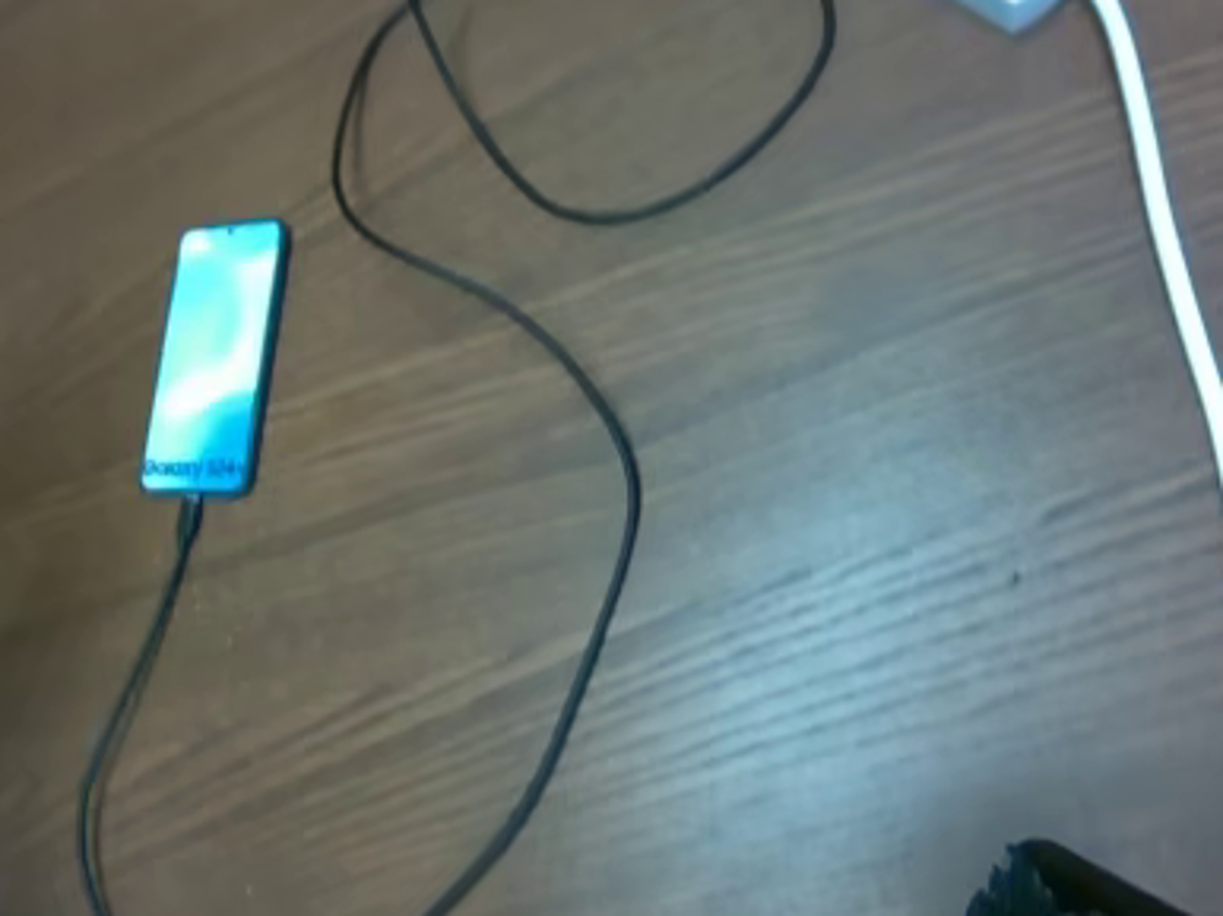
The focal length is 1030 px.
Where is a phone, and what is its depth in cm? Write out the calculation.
Pixel: (201, 458)
Edges: (194, 496), (236, 224)
Size in the image = sqrt((236 - 194)**2 + (496 - 224)**2) = 275 px
True size ~ 15.8 cm
Distance = focal length * true size / size in the image = 1030 * 15.8 / 275 = 59.2 cm
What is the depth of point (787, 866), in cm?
40.9
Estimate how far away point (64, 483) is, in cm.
61.1
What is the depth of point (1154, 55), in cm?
41.5
